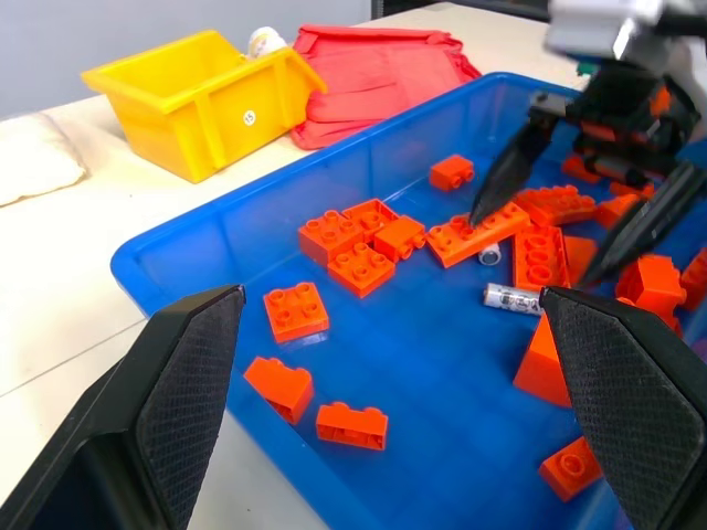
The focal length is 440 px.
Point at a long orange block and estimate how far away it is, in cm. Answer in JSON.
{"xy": [455, 242], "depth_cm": 27.5}
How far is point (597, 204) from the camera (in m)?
0.32
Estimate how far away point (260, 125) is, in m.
0.40
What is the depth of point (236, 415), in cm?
14.7
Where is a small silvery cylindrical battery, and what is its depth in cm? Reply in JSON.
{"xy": [502, 297], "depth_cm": 24.2}
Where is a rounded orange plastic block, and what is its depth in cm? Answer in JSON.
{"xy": [285, 387], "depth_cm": 20.0}
